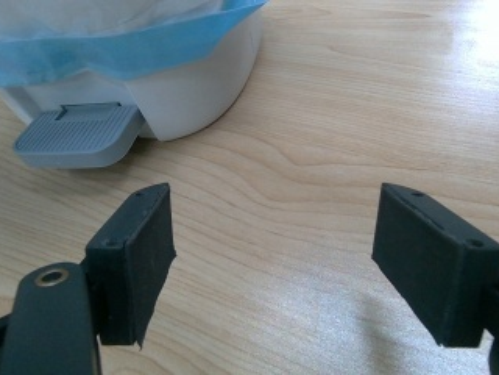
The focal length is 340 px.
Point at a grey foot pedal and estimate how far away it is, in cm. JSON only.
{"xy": [78, 136], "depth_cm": 17.6}
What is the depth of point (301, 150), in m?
0.182
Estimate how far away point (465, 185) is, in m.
0.150
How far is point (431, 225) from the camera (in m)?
0.075
